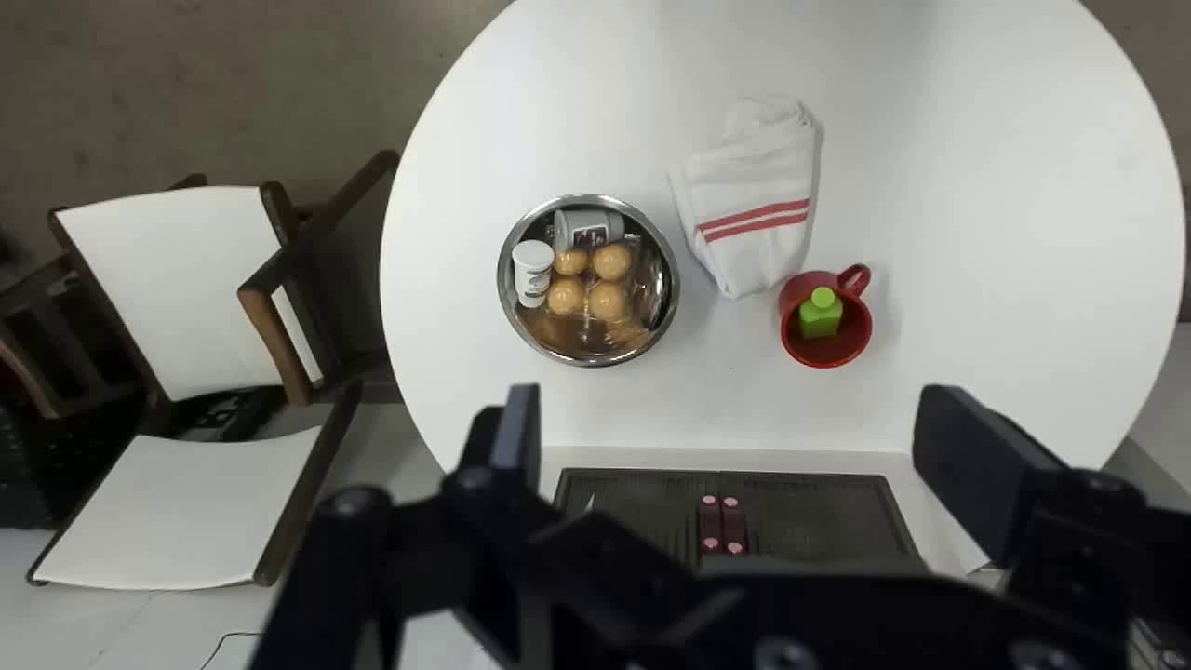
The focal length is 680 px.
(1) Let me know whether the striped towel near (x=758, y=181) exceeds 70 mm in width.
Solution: yes
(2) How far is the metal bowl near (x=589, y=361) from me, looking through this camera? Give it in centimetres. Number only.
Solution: 78.2
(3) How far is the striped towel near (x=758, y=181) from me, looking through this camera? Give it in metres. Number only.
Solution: 0.734
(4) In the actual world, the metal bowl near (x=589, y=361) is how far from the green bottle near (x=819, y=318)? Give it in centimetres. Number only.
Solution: 25.6
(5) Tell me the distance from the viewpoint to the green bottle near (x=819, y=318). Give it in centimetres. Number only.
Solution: 72.6
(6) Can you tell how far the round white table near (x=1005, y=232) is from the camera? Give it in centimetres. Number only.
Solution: 72.8
